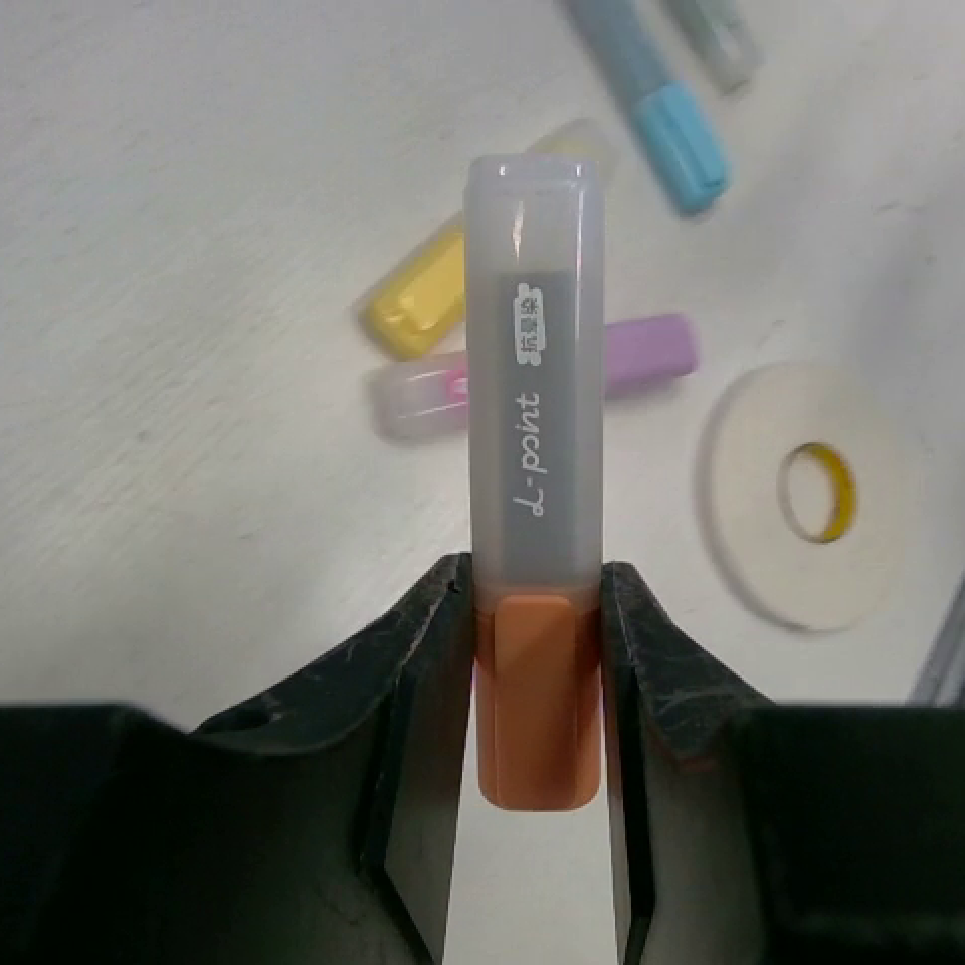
Someone behind the camera has a finger on the yellow highlighter at [415, 306]. Should I tell them to slide it left or right to reach the white tape roll? Answer in JSON.
=> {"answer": "right"}
Does moving the white tape roll leftward, as the camera sees it, eat into the gap between it and the pink highlighter at [419, 393]? Answer in JSON.
=> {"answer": "yes"}
A helper must lay a rope straight from the camera to one object. Which requires the longest rope, the orange highlighter at [535, 212] or the yellow highlighter at [415, 306]? Answer in JSON.
=> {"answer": "the yellow highlighter"}
If someone wrongly assumed the orange highlighter at [535, 212] and the white tape roll were equally far from the camera, would they overestimate or underestimate how big the orange highlighter at [535, 212] is compared with the white tape roll? Answer in JSON.
=> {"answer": "overestimate"}
